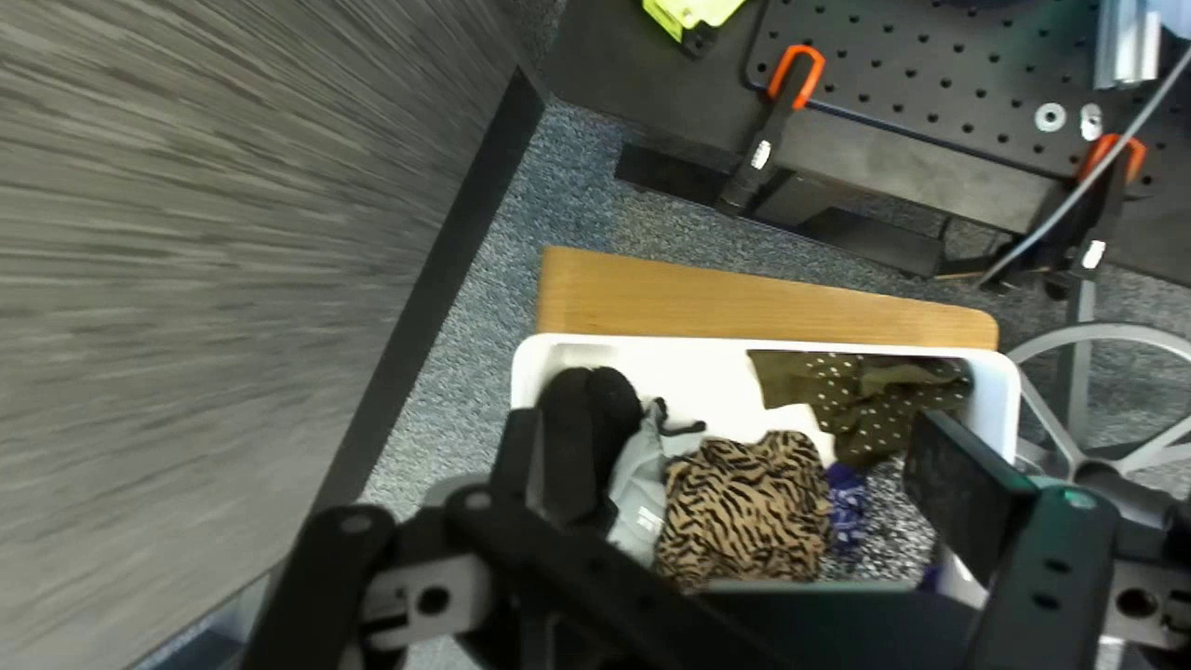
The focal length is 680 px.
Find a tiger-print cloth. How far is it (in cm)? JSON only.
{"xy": [746, 527], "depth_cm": 62.9}
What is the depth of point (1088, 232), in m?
0.453
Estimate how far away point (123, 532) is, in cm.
69.0
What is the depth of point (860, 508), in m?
0.611
